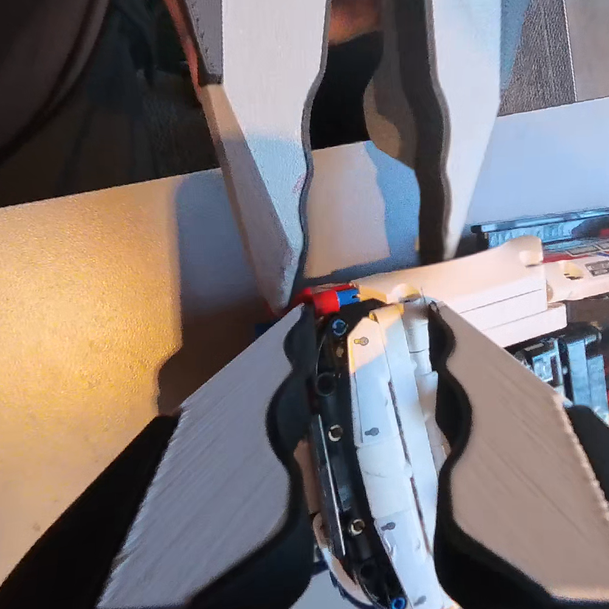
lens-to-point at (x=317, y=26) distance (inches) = 5
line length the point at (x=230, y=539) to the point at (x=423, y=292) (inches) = 4
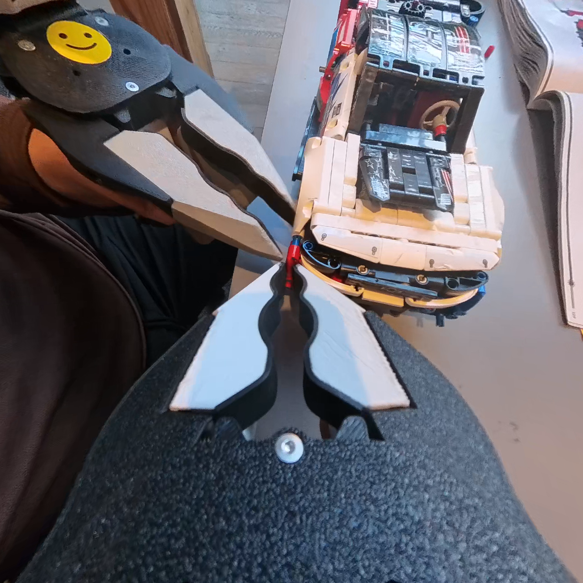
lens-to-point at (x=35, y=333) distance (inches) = 7
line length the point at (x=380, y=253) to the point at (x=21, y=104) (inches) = 7
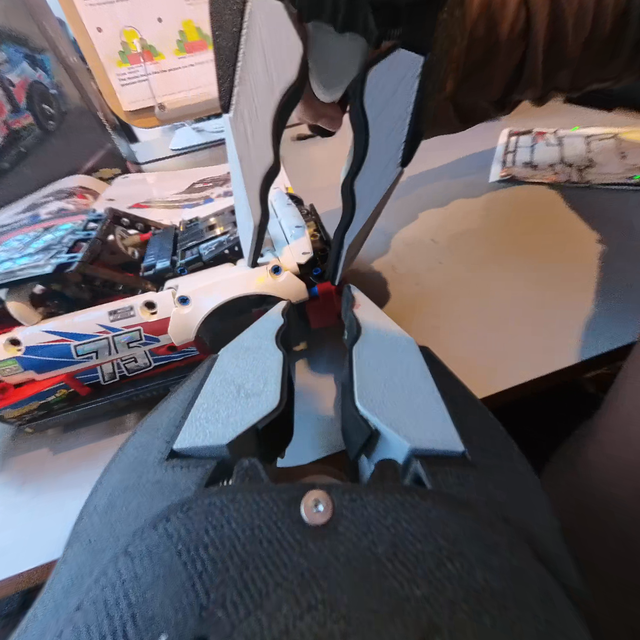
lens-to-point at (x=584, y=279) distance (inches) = 8
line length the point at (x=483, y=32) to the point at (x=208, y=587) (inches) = 11
